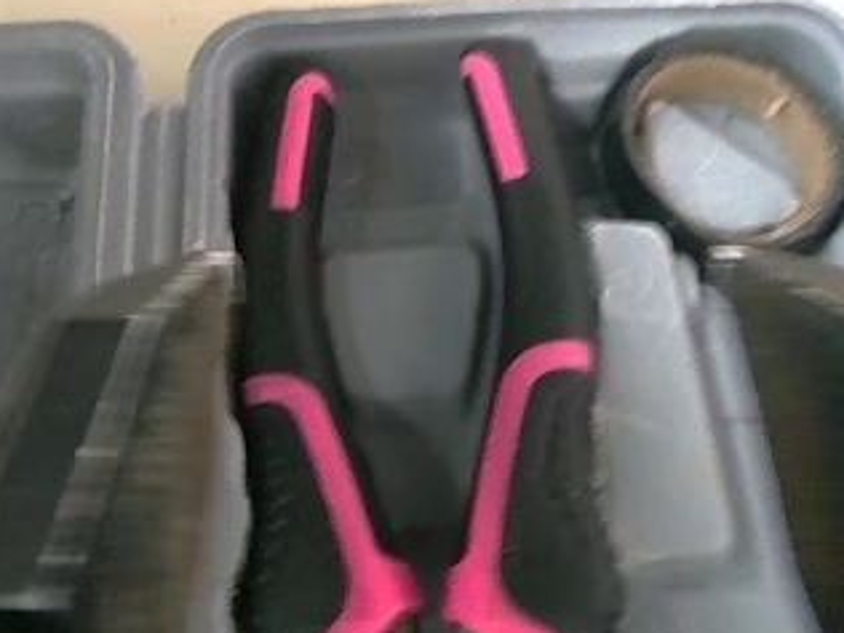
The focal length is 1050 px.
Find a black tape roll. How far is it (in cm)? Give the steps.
Position in the image: (674, 73)
Edge pixels: (608, 97), (843, 214)
Size in pixels = √((843 − 608)² + (214 − 97)²) = 263 px
Physical size ≈ 4.3 cm
Distance from the camera = focal length × physical size / size in pixels = 1050 × 4.3 / 263 = 17.2 cm
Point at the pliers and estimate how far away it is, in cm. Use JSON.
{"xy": [524, 594], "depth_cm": 12.0}
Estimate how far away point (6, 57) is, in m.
0.175
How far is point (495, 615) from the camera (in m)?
0.120
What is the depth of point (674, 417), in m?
0.157
